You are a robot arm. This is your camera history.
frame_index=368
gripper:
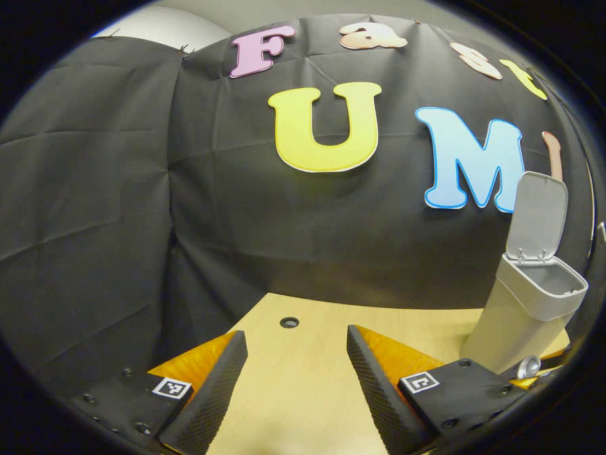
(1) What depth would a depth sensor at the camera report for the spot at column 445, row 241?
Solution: 0.523 meters
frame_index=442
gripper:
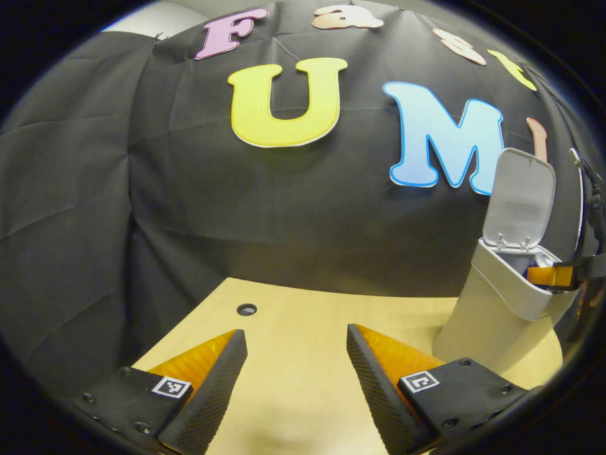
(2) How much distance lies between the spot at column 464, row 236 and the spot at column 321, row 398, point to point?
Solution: 0.533 meters
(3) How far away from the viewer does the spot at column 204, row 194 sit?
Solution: 0.607 meters
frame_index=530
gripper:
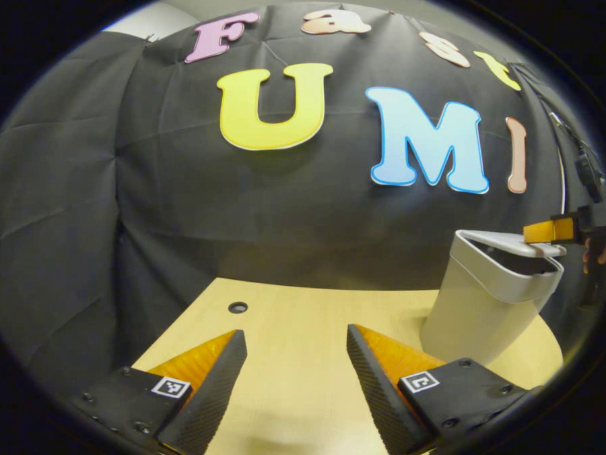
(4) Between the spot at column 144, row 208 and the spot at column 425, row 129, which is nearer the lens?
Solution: The spot at column 425, row 129
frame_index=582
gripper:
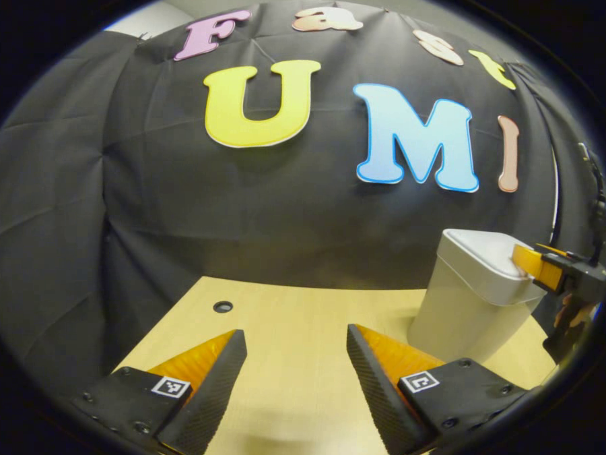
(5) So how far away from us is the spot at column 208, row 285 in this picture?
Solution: 0.604 meters
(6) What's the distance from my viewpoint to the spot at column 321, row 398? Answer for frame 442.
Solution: 0.266 meters
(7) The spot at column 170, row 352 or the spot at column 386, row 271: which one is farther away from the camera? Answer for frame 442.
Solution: The spot at column 386, row 271
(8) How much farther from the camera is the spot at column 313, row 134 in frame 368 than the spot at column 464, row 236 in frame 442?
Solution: 0.144 meters
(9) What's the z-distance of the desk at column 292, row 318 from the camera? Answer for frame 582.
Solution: 0.494 meters
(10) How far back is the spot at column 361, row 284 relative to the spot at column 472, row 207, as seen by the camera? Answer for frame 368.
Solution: 0.155 meters
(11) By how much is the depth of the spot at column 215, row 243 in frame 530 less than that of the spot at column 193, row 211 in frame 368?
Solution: 0.138 meters
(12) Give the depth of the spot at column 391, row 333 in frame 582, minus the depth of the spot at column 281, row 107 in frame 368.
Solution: -0.163 meters
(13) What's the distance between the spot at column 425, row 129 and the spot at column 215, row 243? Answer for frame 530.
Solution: 0.743 meters
